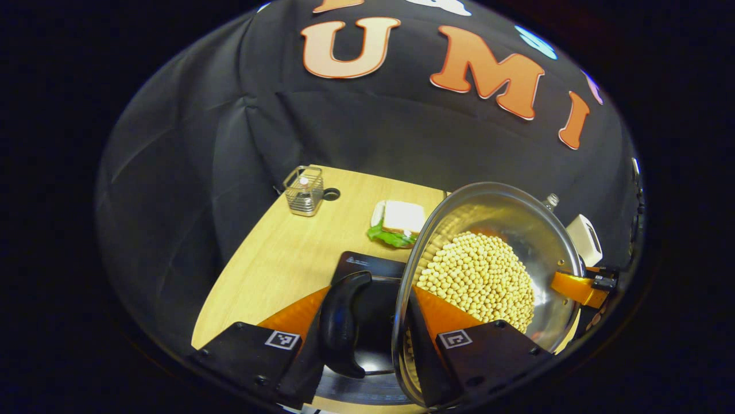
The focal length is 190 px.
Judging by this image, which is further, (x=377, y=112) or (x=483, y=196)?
(x=377, y=112)

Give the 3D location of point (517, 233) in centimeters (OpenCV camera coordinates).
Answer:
(21.5, 3.8, 19.7)

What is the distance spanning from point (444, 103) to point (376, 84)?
0.221 m

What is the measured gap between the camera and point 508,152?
466 millimetres

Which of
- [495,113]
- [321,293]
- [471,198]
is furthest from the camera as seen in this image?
[495,113]

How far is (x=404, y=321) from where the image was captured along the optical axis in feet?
0.305

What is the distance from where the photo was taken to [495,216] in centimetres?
19.9

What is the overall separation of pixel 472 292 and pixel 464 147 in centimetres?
54.4

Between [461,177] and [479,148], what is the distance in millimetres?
155

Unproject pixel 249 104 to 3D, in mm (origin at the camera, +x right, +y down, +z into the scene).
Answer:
(-506, -510, 540)

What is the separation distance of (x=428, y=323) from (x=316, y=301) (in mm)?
79

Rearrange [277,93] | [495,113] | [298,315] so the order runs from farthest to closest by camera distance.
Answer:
[277,93] → [495,113] → [298,315]

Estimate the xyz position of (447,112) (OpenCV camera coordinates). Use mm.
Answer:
(248, -342, 455)

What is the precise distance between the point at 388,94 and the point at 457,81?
0.740ft

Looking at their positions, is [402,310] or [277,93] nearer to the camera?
[402,310]

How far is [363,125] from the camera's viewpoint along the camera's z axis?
1.932ft

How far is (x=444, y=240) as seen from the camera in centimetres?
19.6

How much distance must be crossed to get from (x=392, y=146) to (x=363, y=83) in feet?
0.920

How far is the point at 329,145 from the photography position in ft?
2.311

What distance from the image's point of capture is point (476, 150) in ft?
1.689

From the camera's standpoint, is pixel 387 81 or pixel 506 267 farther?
pixel 387 81

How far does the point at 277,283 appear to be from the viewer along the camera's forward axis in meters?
0.355

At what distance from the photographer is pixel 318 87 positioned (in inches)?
19.89
